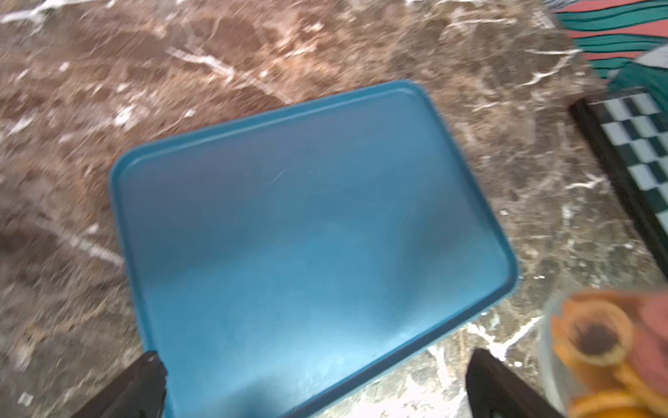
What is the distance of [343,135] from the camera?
371 mm

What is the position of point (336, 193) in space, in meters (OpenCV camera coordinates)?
(0.001, -0.017, 0.347)

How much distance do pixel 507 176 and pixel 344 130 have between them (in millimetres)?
224

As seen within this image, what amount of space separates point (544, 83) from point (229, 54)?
0.476 metres

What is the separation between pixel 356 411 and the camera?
0.297m

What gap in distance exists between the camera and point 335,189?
0.347 meters

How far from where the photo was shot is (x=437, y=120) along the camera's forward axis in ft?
1.357

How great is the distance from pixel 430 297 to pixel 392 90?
24.4cm

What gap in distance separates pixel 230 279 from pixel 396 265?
0.169 meters

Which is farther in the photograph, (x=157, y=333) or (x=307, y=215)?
(x=307, y=215)

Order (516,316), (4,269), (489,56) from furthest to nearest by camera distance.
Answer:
(489,56), (516,316), (4,269)

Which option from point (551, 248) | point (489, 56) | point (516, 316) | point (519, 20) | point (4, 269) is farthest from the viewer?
point (519, 20)

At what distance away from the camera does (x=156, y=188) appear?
0.975 feet

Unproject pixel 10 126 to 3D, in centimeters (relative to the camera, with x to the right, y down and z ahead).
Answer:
(-31.3, -7.4, 27.7)

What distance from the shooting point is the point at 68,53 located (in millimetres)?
313

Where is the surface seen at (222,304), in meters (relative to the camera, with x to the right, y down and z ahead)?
(-0.102, 0.080, 0.285)

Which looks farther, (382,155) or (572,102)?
(572,102)

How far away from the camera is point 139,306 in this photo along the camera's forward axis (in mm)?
266

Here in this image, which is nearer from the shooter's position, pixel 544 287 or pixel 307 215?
pixel 307 215

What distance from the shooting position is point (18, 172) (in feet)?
0.883

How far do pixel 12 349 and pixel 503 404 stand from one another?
33.7 centimetres

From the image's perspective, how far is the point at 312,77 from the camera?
0.389 meters

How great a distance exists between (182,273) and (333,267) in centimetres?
14.3
